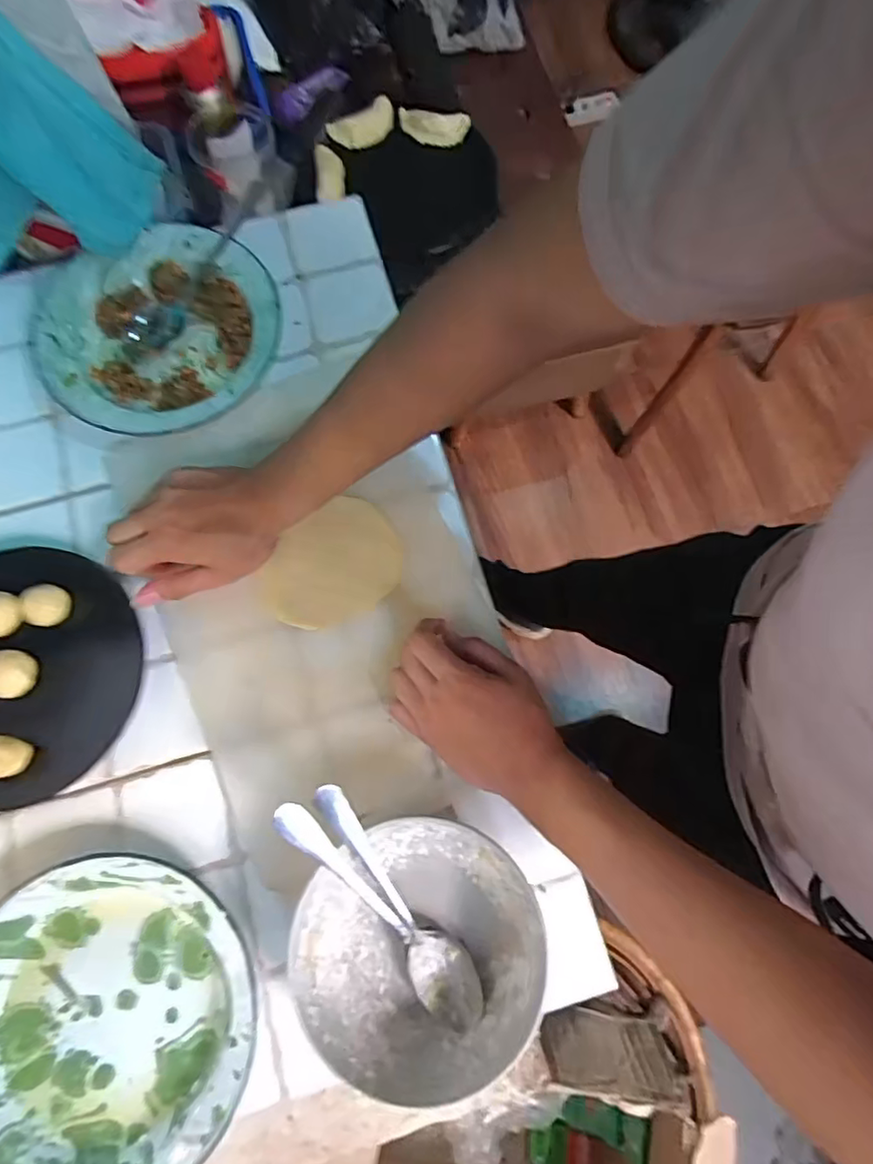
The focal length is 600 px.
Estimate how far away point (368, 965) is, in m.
0.392
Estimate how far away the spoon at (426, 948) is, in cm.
40.8
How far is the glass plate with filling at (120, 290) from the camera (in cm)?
55.1
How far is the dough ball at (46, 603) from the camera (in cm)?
48.5
